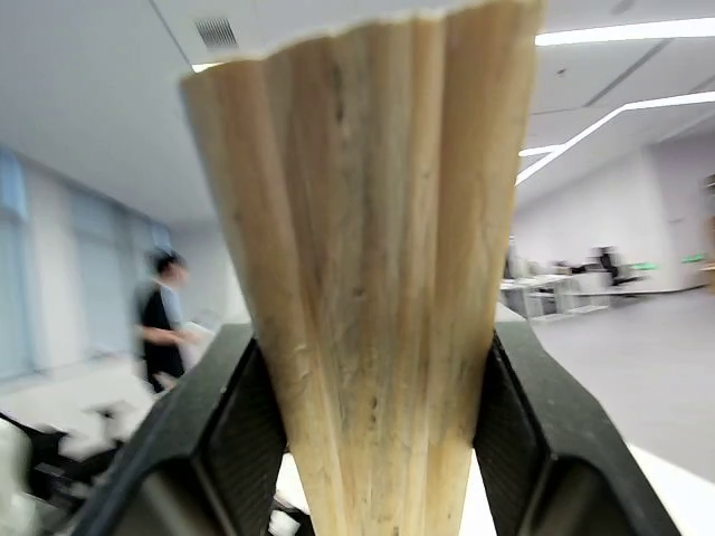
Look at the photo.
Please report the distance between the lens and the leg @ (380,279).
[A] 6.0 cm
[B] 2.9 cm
[A] 6.0 cm
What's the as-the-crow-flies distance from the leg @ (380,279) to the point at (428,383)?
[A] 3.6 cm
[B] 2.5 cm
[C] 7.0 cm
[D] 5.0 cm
[B] 2.5 cm
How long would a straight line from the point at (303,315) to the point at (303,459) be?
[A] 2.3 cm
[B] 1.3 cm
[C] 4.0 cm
[C] 4.0 cm
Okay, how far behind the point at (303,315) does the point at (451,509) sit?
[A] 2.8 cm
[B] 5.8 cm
[A] 2.8 cm
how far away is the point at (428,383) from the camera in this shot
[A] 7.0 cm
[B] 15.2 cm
[A] 7.0 cm
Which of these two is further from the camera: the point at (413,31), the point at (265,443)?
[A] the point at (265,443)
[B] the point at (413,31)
[A] the point at (265,443)
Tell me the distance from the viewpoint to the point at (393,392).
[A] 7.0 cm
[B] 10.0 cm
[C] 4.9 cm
[A] 7.0 cm
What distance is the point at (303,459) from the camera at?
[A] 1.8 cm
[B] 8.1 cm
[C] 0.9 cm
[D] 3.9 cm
[B] 8.1 cm
